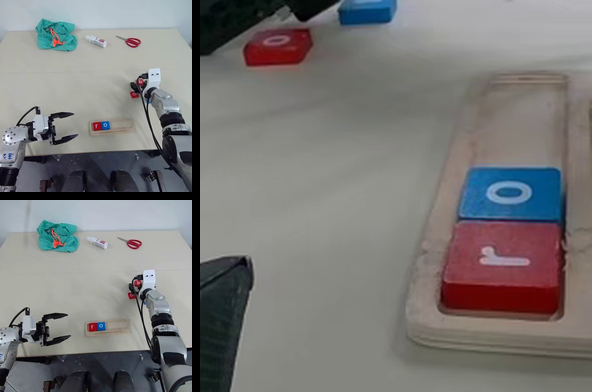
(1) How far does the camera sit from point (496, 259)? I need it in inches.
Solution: It's about 7.5 inches away.
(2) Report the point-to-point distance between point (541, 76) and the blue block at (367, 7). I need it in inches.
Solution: About 5.2 inches, straight-line.
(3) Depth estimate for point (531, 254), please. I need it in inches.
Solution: Around 7.4 inches.
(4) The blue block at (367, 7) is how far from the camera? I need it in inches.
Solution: Looks like 15.2 inches.
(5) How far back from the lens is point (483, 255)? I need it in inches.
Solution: It's about 7.5 inches away.
